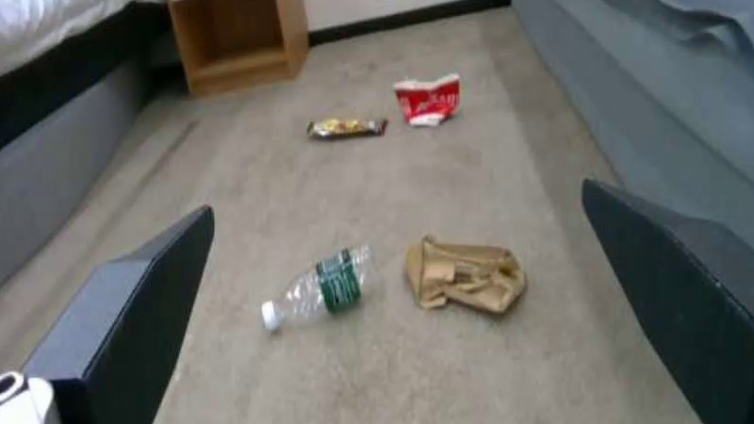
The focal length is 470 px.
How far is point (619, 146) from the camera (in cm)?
78.1
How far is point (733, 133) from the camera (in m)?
0.437
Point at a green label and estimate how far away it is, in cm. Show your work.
Location: (339, 285)
Edges: (321, 286), (355, 277)
Apparent size = √((355 − 321)² + (286 − 277)²) = 35 px
Physical size ≈ 5.1 cm
Distance = focal length × physical size / apparent size = 470 × 5.1 / 35 = 68.5 cm
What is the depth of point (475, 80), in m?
1.302
